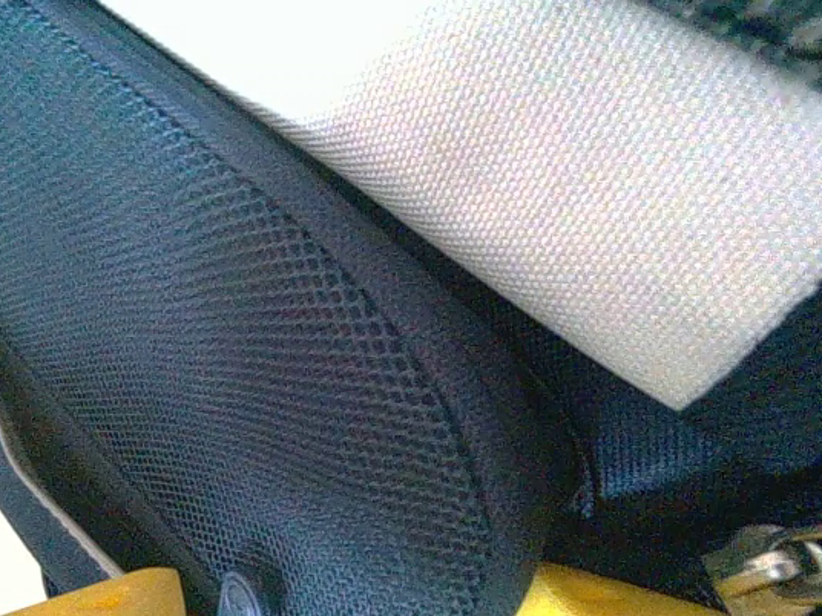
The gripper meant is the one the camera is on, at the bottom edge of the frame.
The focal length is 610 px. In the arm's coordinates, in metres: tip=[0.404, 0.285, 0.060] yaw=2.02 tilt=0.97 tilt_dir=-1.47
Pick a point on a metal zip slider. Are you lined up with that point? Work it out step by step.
Metal zip slider: pixel (767, 575)
Where the gripper would land if lowered straight down: (388, 580)
Offset right in the picture ≈ 0.045 m
Offset up in the picture ≈ 0.012 m
Picture right, in the arm's axes = (cos(yaw), sin(yaw)) = (cos(2.02), sin(2.02)) = (-0.434, 0.901)
Picture up, in the arm's axes = (-sin(yaw), cos(yaw)) = (-0.901, -0.434)
Move = offset right · picture right + offset up · picture up = 0.045 · (-0.434, 0.901) + 0.012 · (-0.901, -0.434) = (-0.030, 0.035) m
Target = tip + move = (0.404, 0.285) + (-0.030, 0.035) = (0.374, 0.320) m
Distance to move = √((-0.030)² + 0.035²) = 0.046 m
Lined up (within 0.02 m)? 0.046 ≥ 0.02, so no
